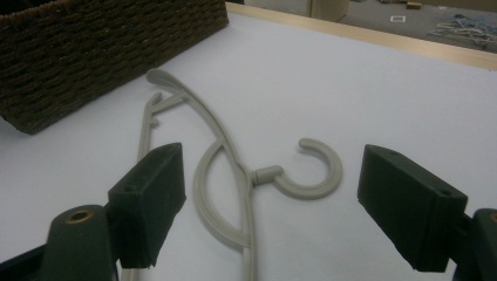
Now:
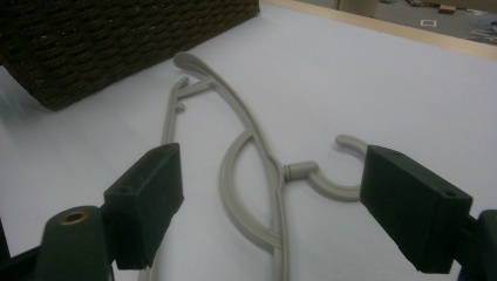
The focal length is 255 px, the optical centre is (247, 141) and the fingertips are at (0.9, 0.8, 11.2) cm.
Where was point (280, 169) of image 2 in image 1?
[248, 174]
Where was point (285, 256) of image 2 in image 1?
[254, 254]
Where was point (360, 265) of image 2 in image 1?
[322, 256]
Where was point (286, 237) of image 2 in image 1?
[254, 237]
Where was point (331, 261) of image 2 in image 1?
[295, 255]
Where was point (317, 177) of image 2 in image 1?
[282, 179]
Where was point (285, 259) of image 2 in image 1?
[253, 257]
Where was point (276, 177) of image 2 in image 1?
[244, 182]
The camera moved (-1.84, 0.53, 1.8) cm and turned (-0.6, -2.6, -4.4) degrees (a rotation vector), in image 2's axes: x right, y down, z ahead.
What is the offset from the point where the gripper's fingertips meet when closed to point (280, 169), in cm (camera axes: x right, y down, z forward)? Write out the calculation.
Same point in image 1: (248, 174)
Lens distortion: small
With the camera's turn undone = (248, 174) rotated by (0.6, 2.6, 4.4) degrees = (257, 172)
Shift in x = 257 - 280 = -23 px
Pixels from centre = 257 - 247 = 10 px
Depth = (focal length × move right - pixels from centre × move ahead) / shift = (255 × (-1.84) - 10 × 1.8) / (-23) = (-469.2 - 18) / (-23) = -487.2 / (-23) = 21.2 cm
Right of the camera = (x - centre x) × depth / focal length = (280 - 247) × 21.2 / 255 = 2.7 cm
Down from the camera = (y - centre y) × depth / focal length = (169 - 141) × 21.2 / 255 = 2.3 cm
Offset = (right, down, depth) - fingertips = (2.7, 2.3, 21.2) - (0.9, 0.8, 11.2) = (1.8, 1.5, 10.0) cm
Between the fingers? no
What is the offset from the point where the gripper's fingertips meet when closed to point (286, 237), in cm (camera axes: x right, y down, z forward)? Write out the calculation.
Same point in image 1: (254, 237)
Lens distortion: small
With the camera's turn undone = (254, 237) rotated by (0.6, 2.6, 4.4) degrees = (258, 235)
Shift in x = 258 - 286 = -28 px
Pixels from centre = 258 - 247 = 11 px
Depth = (focal length × move right - pixels from centre × move ahead) / shift = (255 × (-1.84) - 11 × 1.8) / (-28) = (-469.2 - 19.8) / (-28) = -489 / (-28) = 17.5 cm
Right of the camera = (x - centre x) × depth / focal length = (286 - 247) × 17.5 / 255 = 2.7 cm
Down from the camera = (y - centre y) × depth / focal length = (237 - 141) × 17.5 / 255 = 6.6 cm
Offset = (right, down, depth) - fingertips = (2.7, 6.6, 17.5) - (0.9, 0.8, 11.2) = (1.8, 5.8, 6.3) cm
Between the fingers? no
